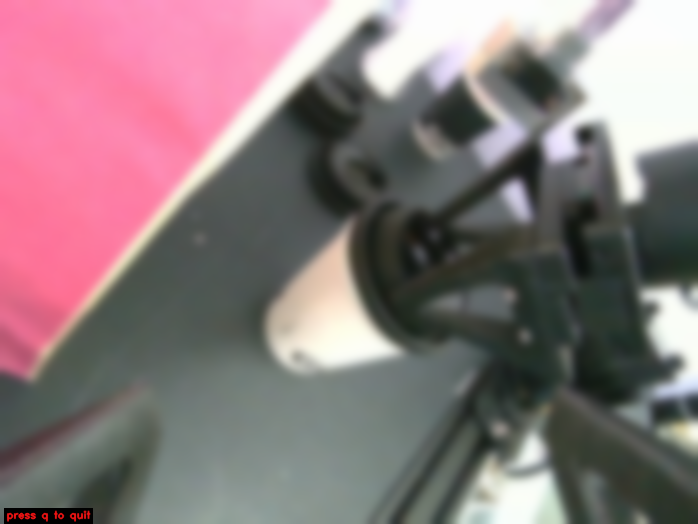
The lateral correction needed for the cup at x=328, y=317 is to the left.
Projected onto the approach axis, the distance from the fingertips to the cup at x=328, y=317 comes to 130 millimeters.
